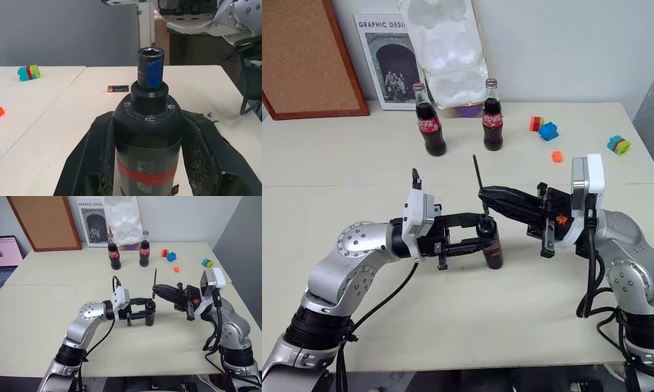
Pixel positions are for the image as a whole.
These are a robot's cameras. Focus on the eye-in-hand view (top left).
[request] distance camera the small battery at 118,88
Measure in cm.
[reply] 43.6 cm.
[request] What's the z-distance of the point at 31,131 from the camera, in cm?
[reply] That's 32.0 cm.
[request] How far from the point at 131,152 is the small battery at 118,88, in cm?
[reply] About 35.6 cm, straight-line.
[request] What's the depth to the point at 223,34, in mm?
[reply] Depth: 233 mm.
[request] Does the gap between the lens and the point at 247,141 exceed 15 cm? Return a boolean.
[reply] True
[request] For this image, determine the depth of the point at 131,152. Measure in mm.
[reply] I'd estimate 84 mm.
